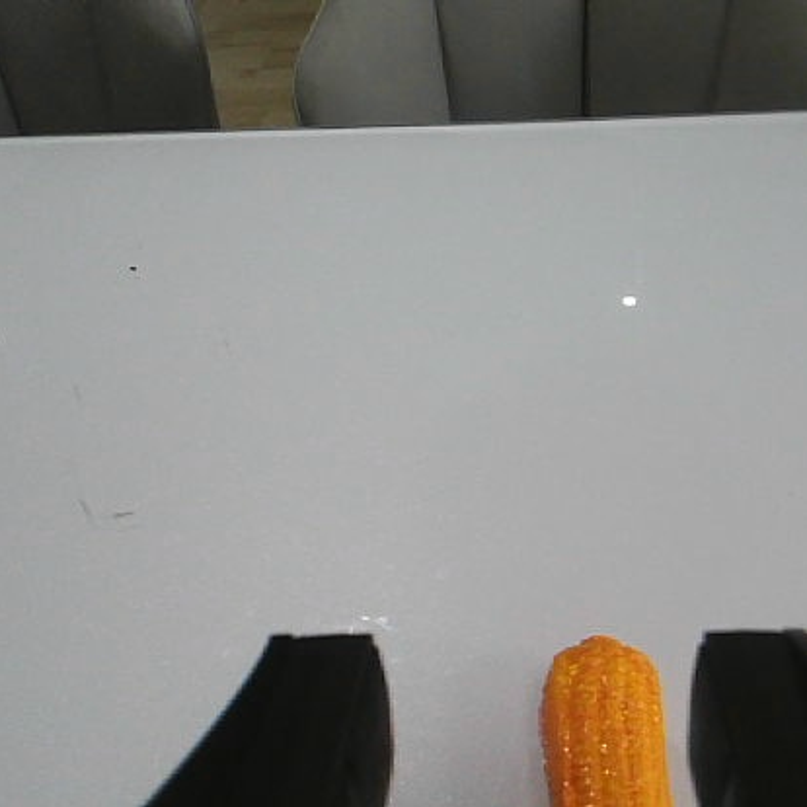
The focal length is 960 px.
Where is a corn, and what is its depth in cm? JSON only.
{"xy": [603, 722], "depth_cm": 34.3}
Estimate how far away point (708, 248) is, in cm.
62.2
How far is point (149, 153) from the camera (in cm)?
74.9
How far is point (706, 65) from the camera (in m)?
0.845
